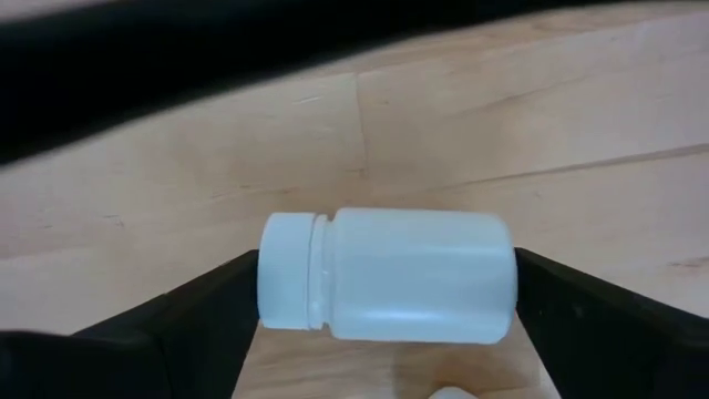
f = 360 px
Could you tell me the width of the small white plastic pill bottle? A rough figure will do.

Approx. 4 cm

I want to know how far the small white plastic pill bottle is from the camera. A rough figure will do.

Approx. 10 cm

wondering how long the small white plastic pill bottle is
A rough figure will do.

Approx. 7 cm

